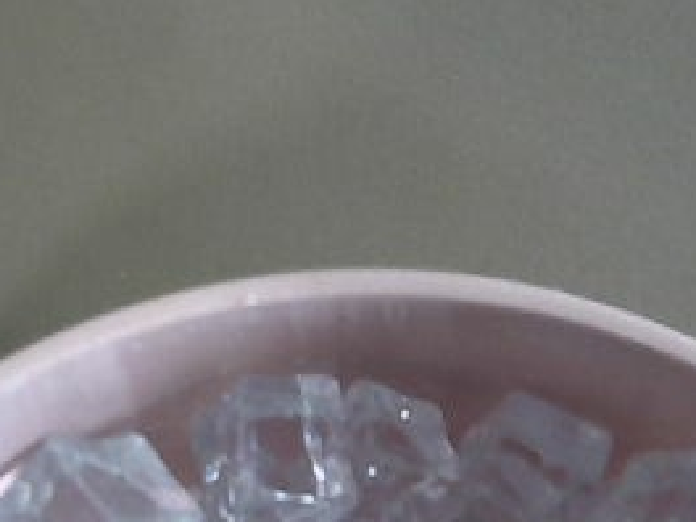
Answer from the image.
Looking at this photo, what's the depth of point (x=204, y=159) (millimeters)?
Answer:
Roughly 259 millimeters.
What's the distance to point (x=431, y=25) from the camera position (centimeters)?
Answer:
Roughly 26 centimeters.
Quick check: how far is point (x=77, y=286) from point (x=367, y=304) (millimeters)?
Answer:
Roughly 108 millimeters.
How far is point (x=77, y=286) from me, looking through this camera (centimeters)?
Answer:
Roughly 26 centimeters.
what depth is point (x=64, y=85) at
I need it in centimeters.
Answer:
Roughly 26 centimeters.
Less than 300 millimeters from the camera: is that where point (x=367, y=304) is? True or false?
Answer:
True.
